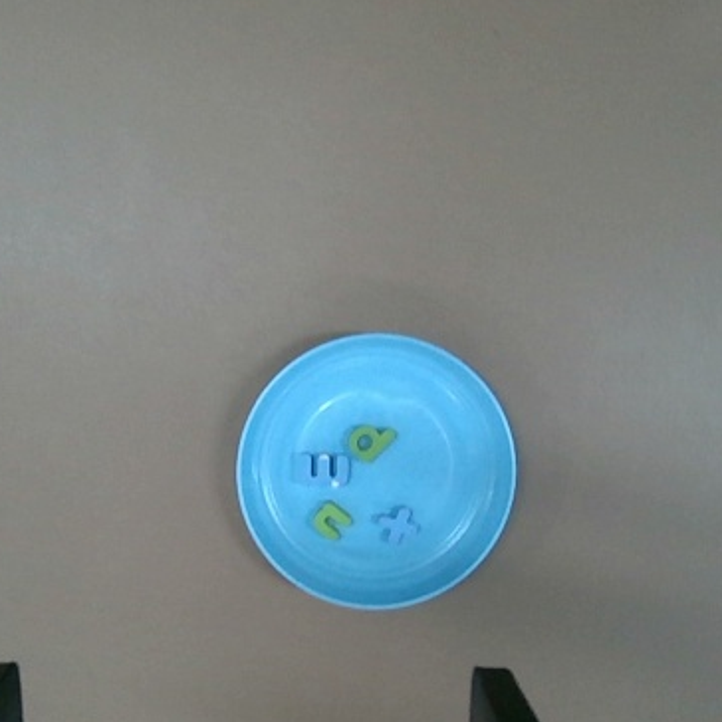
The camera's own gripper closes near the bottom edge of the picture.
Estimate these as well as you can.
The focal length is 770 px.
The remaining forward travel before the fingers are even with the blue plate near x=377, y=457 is 40.9cm.
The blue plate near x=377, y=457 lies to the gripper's right.
